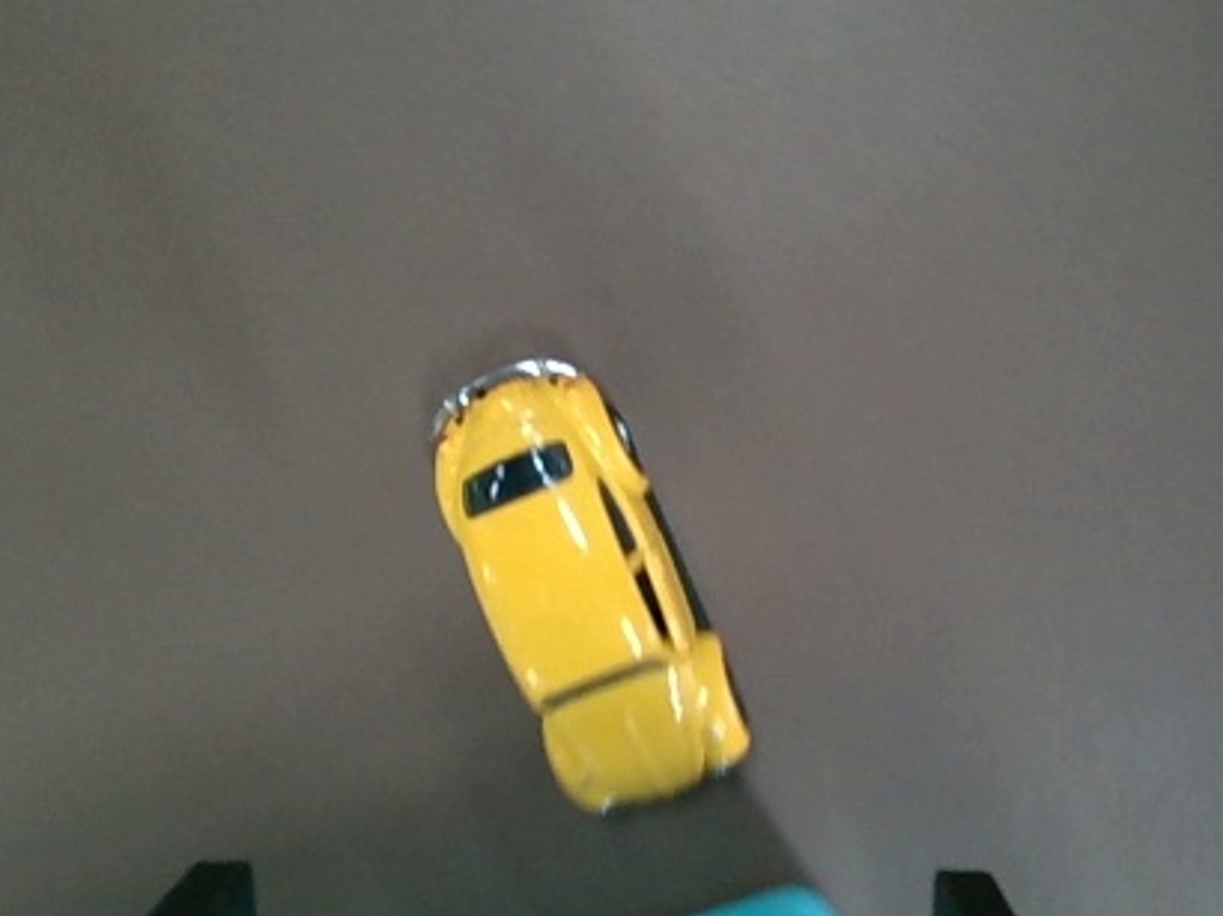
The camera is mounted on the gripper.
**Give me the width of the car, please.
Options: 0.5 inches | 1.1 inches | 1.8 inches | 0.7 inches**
1.8 inches

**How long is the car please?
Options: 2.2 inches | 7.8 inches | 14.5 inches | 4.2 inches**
4.2 inches

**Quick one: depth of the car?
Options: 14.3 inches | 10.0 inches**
10.0 inches

